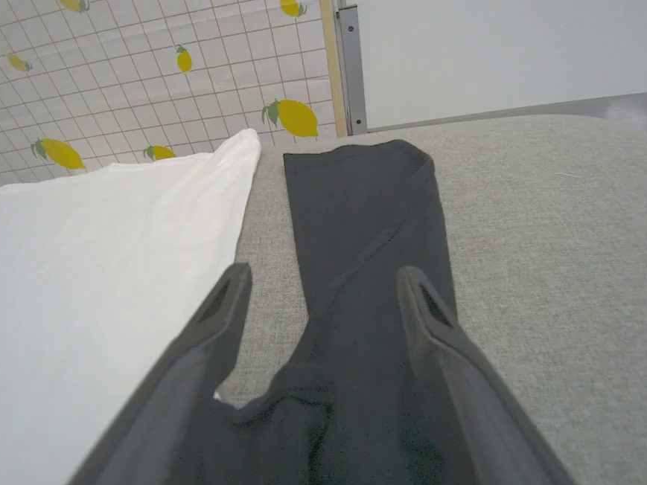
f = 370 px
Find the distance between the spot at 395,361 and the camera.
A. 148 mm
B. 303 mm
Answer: A. 148 mm
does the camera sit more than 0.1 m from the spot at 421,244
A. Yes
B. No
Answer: A. Yes
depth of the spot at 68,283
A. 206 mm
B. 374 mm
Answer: A. 206 mm
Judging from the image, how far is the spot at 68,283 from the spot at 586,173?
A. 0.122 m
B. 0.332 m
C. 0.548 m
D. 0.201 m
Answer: B. 0.332 m
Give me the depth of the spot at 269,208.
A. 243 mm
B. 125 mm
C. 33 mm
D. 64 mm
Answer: A. 243 mm
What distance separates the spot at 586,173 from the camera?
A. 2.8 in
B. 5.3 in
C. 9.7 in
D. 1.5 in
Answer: C. 9.7 in
